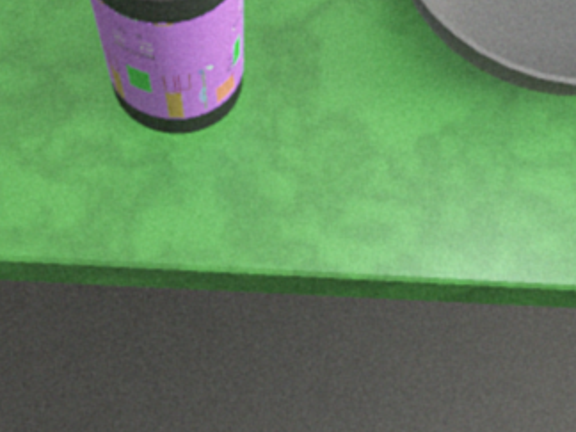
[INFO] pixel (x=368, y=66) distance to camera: 0.45 metres
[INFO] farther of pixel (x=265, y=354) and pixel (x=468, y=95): pixel (x=265, y=354)
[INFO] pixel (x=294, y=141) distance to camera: 0.43 metres
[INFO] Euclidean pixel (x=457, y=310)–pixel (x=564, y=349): 0.16 metres
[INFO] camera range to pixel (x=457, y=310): 1.25 metres
